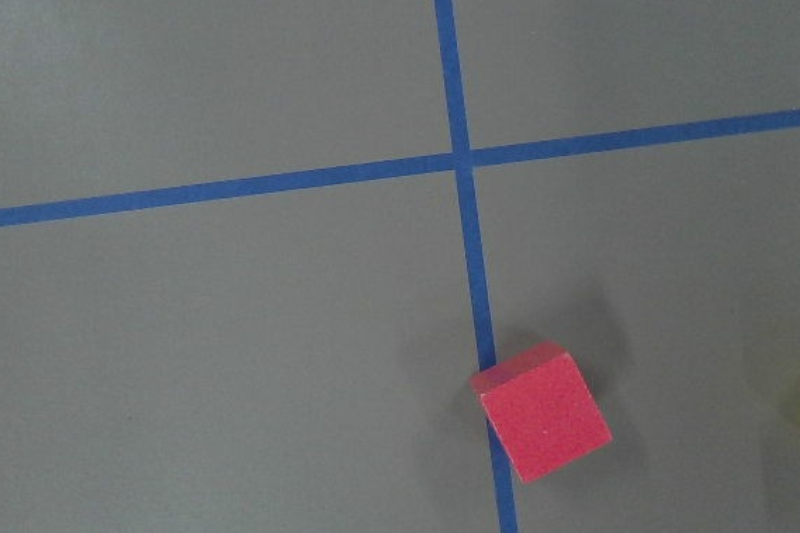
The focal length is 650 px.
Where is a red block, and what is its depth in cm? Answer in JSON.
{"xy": [542, 412], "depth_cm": 33.3}
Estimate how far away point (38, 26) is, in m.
0.374
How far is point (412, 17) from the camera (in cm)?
37.3
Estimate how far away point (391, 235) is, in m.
0.375
